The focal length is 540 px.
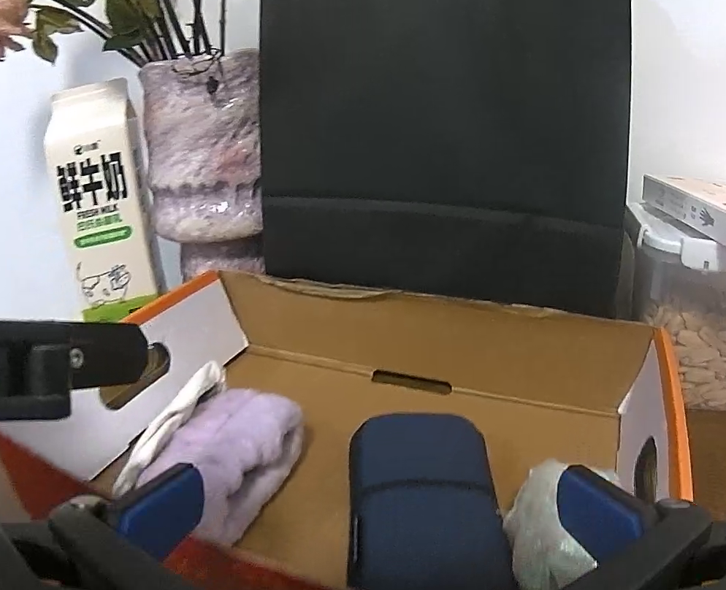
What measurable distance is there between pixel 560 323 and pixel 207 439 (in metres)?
0.214

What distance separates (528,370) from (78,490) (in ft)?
0.888

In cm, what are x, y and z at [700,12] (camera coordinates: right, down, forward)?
(25.7, -22.8, 32.0)

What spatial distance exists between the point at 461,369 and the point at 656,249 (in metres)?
0.151

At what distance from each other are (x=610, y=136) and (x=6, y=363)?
0.304 metres

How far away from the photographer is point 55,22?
0.350 meters

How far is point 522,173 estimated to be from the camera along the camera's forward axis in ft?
1.037

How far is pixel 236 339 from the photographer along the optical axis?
0.423 meters

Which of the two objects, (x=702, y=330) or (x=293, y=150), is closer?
(x=702, y=330)

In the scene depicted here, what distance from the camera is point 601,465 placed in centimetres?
28.3

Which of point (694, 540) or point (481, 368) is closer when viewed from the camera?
point (694, 540)

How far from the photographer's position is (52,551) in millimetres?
72

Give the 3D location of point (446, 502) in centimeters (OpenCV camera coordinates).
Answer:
(3.7, 9.1, 22.4)

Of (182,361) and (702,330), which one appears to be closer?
(702,330)

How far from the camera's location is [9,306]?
2.534 feet

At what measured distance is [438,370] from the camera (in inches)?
14.44

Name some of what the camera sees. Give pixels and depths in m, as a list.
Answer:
- open cardboard box (454,341): 0.353 m
- folded lilac towel (242,443): 0.253 m
- dark blue case (425,502): 0.227 m
- milk carton (100,202): 0.397 m
- seed jar (710,341): 0.303 m
- white cloth (177,407): 0.265 m

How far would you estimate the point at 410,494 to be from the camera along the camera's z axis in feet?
0.760
